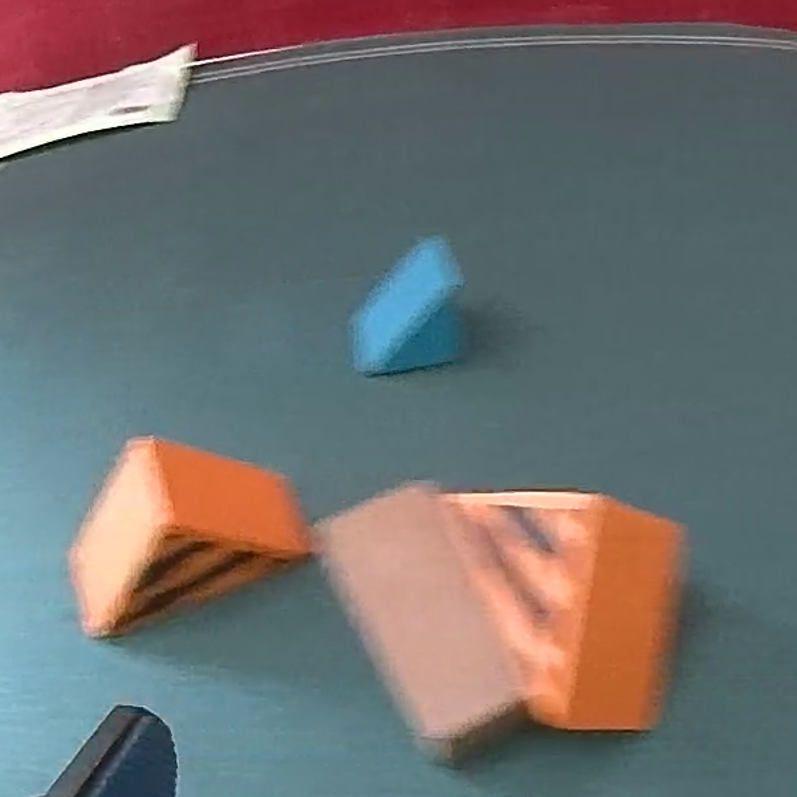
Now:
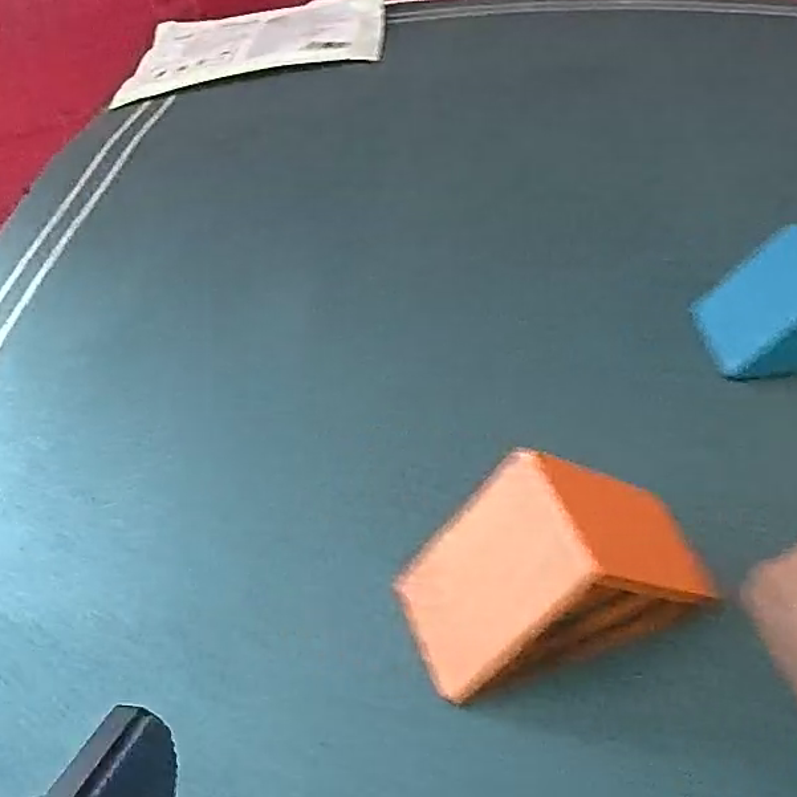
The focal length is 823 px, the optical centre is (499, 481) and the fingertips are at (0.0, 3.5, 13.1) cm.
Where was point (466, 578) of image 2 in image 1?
[104, 541]
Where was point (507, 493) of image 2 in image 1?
[132, 472]
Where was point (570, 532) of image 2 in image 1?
[161, 495]
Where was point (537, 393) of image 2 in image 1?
[212, 397]
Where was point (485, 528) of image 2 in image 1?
[117, 500]
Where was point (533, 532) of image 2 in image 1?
[137, 498]
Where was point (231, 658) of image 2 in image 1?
out of view
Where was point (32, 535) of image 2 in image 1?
out of view
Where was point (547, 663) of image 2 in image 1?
[162, 605]
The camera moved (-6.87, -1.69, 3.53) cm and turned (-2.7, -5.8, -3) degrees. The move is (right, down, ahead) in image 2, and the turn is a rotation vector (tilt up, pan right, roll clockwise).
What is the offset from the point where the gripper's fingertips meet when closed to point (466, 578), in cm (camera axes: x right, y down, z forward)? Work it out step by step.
Match in image 1: (104, 541)
Lens distortion: too large to triangulate
Estimated depth ≈ 15.2 cm
Right of the camera = (x - centre x) * depth / focal length = (466 - 499) * 15.2 / 823 = -0.6 cm
Down from the camera = (y - centre y) * depth / focal length = (578 - 481) * 15.2 / 823 = 1.8 cm
Offset = (right, down, depth) - fingertips = (-0.6, 1.8, 15.2) - (0.0, 3.5, 13.1) = (-0.6, -1.7, 2.1) cm
Between the fingers? no
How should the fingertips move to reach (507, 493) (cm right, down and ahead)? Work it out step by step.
Match in image 1: (132, 472)
Lens distortion: too large to triangulate
Estimated depth ≈ 15.0 cm
Right of the camera = (x - centre x) * depth / focal length = (507 - 499) * 15.0 / 823 = 0.1 cm
Down from the camera = (y - centre y) * depth / focal length = (493 - 481) * 15.0 / 823 = 0.2 cm
Offset = (right, down, depth) - fingertips = (0.1, 0.2, 15.0) - (0.0, 3.5, 13.1) = (0.1, -3.3, 1.9) cm
Between the fingers? no
